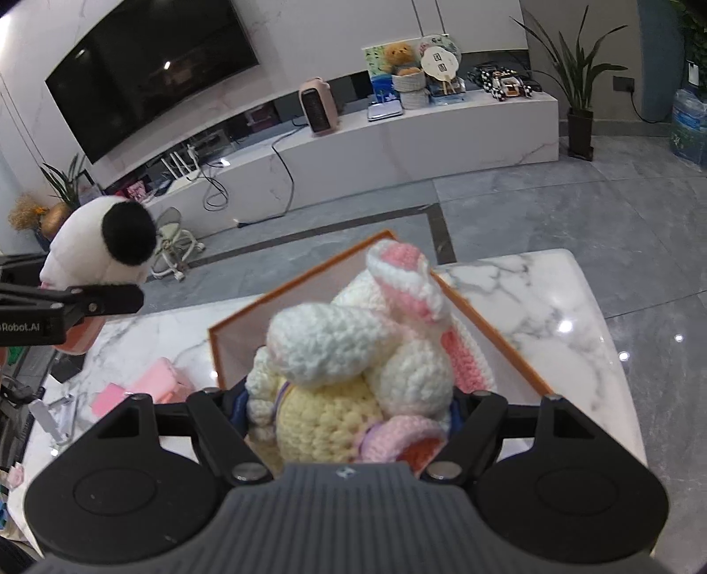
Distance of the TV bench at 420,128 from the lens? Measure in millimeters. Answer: 1173 mm.
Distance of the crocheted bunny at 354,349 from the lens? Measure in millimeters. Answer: 89 mm.
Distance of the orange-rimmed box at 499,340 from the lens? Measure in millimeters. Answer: 216 mm.
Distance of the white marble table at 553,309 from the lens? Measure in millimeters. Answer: 331 mm.
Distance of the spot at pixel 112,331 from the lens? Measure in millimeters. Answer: 607 mm.
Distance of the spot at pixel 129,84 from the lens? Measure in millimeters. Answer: 1104 mm.
